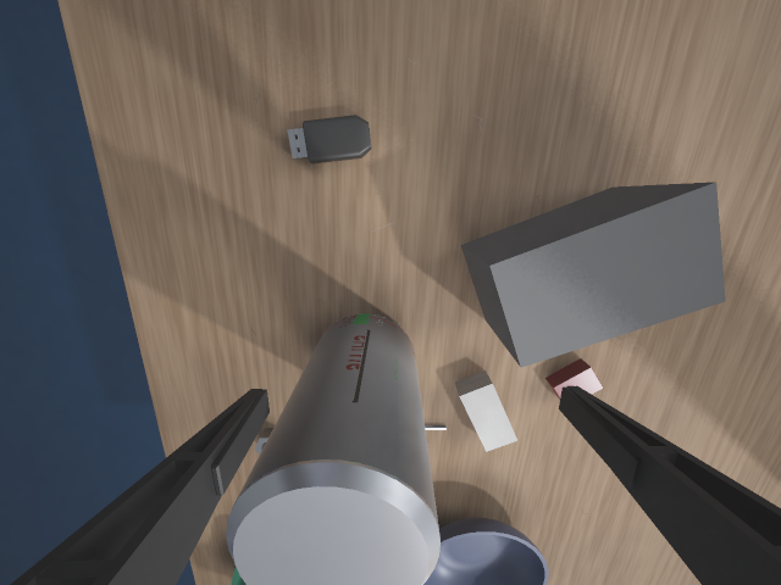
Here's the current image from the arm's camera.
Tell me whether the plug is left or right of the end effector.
Left.
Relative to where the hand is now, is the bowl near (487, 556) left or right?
Right.
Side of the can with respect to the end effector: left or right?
Left.
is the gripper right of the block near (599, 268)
No.
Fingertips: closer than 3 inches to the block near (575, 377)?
No.
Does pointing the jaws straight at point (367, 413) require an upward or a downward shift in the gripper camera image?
Down.
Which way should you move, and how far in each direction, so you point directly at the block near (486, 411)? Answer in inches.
2.2 inches to the right, then 2.8 inches down.
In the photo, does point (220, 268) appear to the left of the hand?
Yes.
